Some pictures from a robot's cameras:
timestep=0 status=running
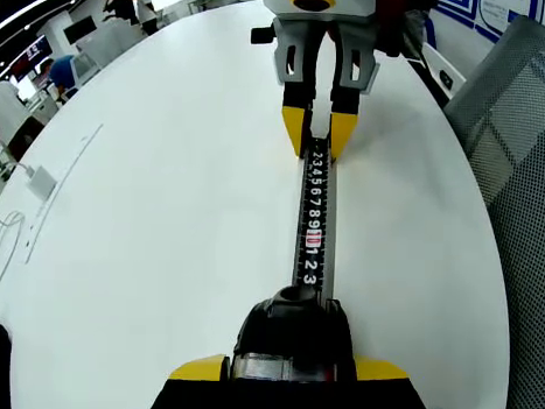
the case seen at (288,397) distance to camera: 6.3cm
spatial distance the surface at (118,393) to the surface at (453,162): 37.5cm
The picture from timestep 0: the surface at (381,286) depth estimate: 15.0cm
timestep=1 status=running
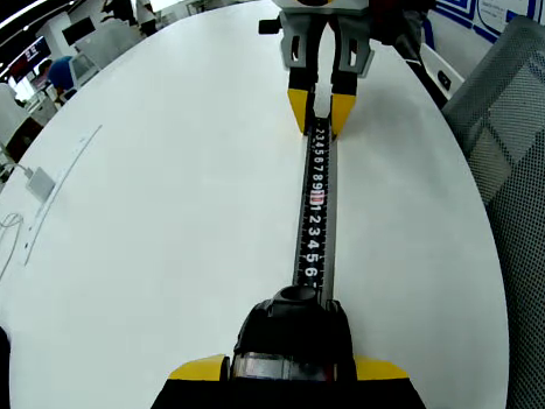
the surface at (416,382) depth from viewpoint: 10.7cm
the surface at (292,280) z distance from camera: 16.5cm
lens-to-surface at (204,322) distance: 15.6cm
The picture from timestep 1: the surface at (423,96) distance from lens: 28.5cm
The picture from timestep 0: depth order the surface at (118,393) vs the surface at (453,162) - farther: The surface at (453,162)
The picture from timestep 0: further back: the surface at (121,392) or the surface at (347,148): The surface at (347,148)
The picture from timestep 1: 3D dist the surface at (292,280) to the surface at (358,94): 25.6cm
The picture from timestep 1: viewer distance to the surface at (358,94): 29.3cm
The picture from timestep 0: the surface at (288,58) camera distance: 18.7cm
